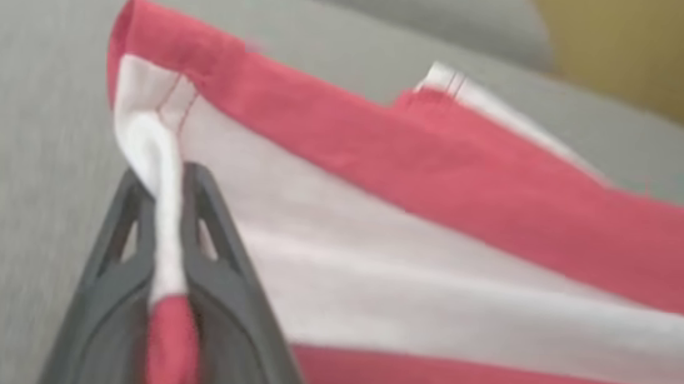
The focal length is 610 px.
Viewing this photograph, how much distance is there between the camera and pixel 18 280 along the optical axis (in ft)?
0.536

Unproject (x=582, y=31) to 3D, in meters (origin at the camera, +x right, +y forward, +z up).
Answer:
(0.265, 0.775, 0.185)

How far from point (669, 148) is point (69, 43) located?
1.372ft

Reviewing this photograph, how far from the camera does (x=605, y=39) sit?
2.446ft

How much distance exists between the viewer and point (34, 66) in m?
0.223

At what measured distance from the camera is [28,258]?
169 mm

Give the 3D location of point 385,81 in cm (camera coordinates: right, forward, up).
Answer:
(2.3, 35.4, 6.1)

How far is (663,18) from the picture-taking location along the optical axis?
0.701m

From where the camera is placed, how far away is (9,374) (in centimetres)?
14.8

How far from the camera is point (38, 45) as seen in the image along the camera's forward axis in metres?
0.233

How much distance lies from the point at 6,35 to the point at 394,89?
0.206 metres

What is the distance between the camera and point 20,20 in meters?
0.239

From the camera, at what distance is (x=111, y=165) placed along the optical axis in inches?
8.24

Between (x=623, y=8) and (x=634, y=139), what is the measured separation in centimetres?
32.7

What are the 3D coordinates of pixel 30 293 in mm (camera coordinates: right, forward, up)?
(-88, 164, -31)
